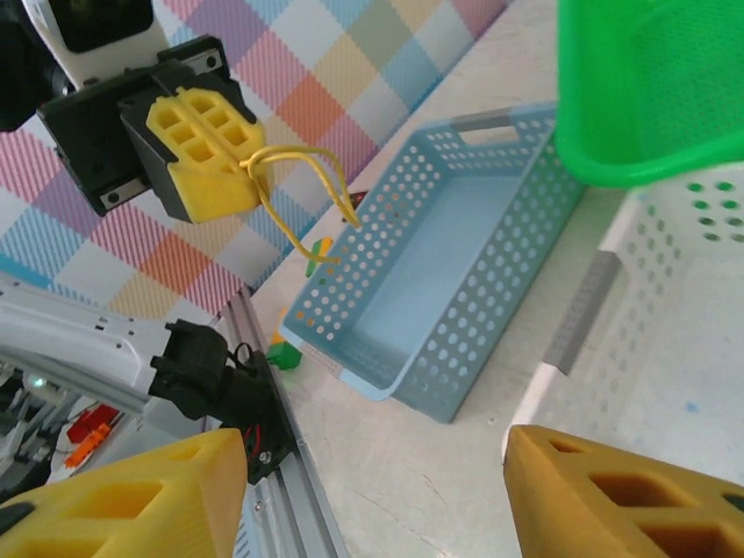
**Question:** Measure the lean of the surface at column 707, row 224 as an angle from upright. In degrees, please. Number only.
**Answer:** 3

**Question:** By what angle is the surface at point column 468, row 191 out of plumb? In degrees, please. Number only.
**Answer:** 89

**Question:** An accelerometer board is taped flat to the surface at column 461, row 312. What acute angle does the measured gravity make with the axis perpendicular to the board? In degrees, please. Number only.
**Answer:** 78

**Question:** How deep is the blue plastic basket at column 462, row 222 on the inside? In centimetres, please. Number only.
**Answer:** 8

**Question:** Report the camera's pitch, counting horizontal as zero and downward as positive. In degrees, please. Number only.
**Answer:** 34

